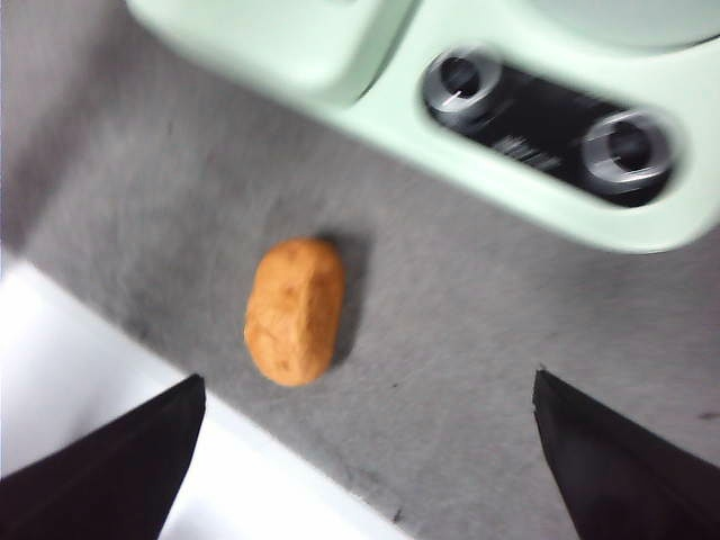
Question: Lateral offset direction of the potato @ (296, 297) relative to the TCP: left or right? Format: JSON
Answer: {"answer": "left"}

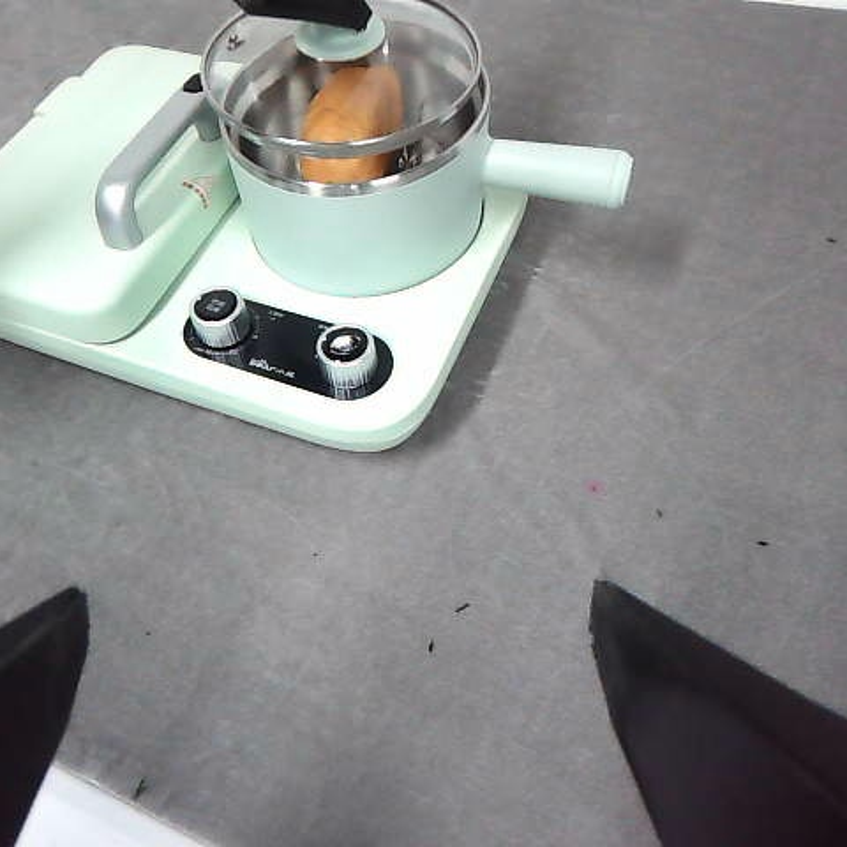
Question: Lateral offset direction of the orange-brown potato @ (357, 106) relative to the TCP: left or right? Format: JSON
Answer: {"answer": "right"}

